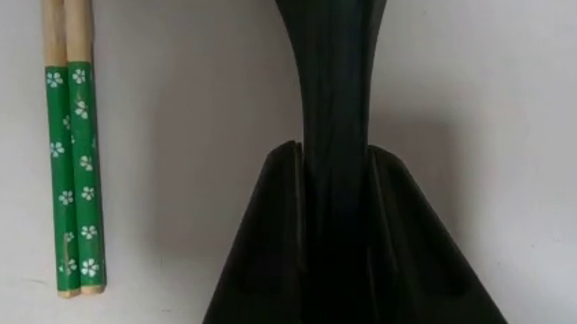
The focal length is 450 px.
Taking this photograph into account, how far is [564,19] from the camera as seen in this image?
5.71 inches

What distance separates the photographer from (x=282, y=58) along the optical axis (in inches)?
5.92

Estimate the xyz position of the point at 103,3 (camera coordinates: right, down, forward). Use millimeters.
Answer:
(-62, -53, 151)

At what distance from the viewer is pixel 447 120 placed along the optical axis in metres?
0.147

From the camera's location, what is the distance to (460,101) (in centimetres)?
14.7

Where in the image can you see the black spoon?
(327, 37)

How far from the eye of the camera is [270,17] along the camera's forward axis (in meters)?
0.149

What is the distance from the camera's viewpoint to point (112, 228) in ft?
0.509

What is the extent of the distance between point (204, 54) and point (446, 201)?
9.6 centimetres

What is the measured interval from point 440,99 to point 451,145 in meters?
0.016

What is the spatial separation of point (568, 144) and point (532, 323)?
0.061 meters

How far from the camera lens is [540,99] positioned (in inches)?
5.71

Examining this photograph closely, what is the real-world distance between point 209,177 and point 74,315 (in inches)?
2.66

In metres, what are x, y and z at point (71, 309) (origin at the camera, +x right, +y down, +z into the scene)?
(-0.076, 0.052, 0.155)

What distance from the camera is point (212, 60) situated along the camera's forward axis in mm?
151
